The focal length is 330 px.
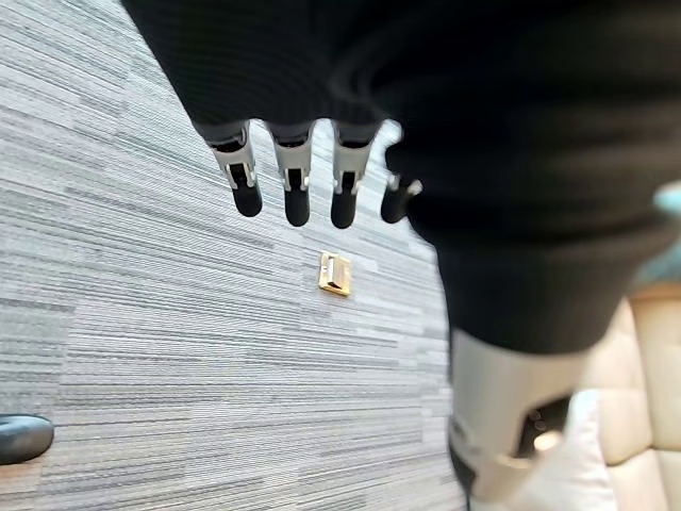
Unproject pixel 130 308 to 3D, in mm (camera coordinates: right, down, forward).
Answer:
(-369, 56, 567)

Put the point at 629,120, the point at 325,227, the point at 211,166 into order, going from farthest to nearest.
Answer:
the point at 325,227 > the point at 211,166 > the point at 629,120

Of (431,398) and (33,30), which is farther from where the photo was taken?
(431,398)

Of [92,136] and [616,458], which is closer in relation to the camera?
[92,136]

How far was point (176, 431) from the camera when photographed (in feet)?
1.901

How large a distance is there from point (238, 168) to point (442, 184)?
0.367ft

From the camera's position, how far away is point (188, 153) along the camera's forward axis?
0.679 meters

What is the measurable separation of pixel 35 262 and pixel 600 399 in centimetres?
140.1

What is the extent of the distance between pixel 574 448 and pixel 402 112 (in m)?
1.179

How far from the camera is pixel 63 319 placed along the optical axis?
1.664 feet

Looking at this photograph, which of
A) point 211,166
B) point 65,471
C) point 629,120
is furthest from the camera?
point 211,166

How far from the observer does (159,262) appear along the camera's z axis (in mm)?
609

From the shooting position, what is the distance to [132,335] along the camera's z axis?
562 millimetres

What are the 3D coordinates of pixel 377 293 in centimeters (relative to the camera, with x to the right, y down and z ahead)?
(8.5, 5.3, 96.4)

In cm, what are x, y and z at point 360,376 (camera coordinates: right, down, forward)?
(3.2, 26.4, 86.8)

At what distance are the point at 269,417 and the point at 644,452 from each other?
4.307 feet

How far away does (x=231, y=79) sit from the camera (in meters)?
0.071

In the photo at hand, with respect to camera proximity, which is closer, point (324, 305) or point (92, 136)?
point (92, 136)

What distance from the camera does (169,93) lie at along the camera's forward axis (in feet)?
2.218

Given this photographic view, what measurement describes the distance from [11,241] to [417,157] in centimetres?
66.2

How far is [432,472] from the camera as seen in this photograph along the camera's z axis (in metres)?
0.983

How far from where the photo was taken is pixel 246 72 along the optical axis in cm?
6.9

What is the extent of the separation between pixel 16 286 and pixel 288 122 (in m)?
0.611
